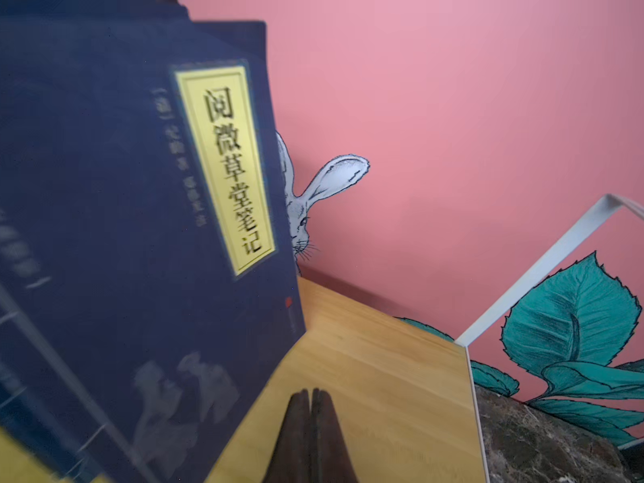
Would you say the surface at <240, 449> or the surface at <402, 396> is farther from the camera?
the surface at <402, 396>

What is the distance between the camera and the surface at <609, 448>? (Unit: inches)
about 18.2 in

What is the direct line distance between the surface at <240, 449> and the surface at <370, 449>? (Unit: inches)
about 3.2 in

